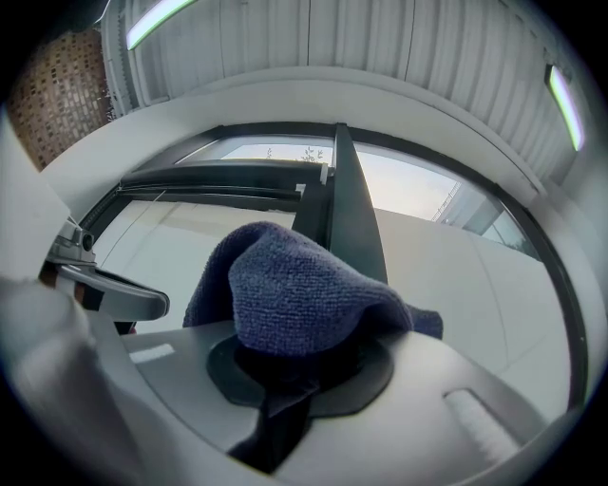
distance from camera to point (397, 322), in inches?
2.7 in
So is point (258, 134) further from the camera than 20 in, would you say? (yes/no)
yes
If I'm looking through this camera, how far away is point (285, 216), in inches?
12.4 in
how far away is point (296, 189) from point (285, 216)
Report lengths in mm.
85 mm
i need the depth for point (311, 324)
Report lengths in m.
0.066 m
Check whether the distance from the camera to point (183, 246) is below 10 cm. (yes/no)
no
